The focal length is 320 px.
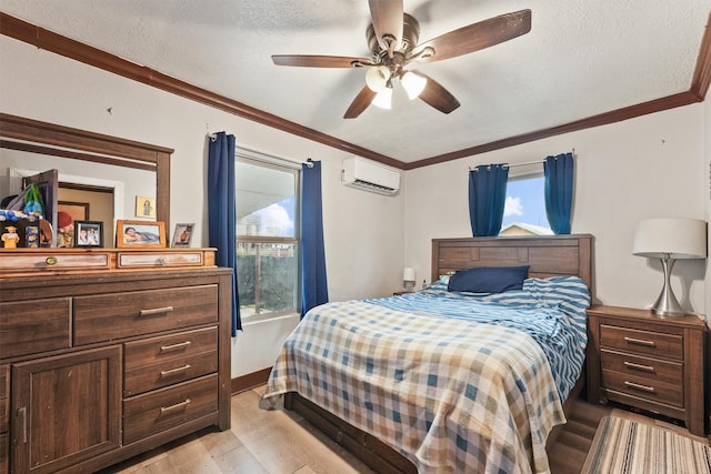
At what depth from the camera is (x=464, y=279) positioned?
3.29m

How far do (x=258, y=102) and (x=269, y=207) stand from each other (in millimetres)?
928

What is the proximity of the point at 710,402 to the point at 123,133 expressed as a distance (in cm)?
428

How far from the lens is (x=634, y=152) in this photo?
2.76 m

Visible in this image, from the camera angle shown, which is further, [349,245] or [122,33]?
[349,245]

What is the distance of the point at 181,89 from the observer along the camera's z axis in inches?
92.9

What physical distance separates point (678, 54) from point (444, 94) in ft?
4.78

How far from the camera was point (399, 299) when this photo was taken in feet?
9.77

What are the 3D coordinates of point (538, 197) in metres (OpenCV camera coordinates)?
(1.94, -0.42, 3.40)

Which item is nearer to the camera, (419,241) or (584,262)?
(584,262)

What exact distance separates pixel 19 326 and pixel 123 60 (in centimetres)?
169

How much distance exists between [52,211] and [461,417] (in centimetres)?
238

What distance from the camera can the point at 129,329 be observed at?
1707 millimetres

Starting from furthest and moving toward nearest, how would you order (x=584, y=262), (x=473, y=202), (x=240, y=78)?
1. (x=473, y=202)
2. (x=584, y=262)
3. (x=240, y=78)

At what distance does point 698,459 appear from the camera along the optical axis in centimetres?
182

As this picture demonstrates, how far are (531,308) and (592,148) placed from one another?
5.37ft

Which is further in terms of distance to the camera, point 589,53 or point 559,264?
point 559,264

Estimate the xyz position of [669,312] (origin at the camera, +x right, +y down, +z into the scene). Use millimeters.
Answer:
(2315, 557, 2367)

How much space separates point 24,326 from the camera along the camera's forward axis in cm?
142

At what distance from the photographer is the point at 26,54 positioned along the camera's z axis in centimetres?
180

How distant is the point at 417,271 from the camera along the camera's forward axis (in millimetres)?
4297

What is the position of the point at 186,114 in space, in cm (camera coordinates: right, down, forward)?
(-129, -93, 244)

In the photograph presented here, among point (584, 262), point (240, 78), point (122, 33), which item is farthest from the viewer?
point (584, 262)
